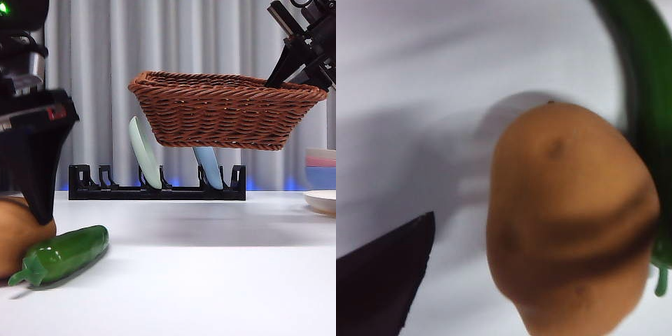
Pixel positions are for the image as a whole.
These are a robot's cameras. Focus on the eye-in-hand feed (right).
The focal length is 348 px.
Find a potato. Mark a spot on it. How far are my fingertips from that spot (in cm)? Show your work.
Where the fingertips would meet: at (554, 222), depth ≈ 13.3 cm
Potato: at (571, 221), depth ≈ 11.4 cm
Forward = object depth - fingertip depth = 11.4 - 13.3 = -1.9 cm
Right of the fingertips ≈ 0.6 cm
Down from the fingertips ≈ -0.4 cm
Distance = √(forward² + right² + down²) = √((-1.9)² + 0.6² + (-0.4)²) = 2.0 cm
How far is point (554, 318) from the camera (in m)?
0.116
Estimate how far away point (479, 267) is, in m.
0.175
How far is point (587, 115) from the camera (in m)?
0.131
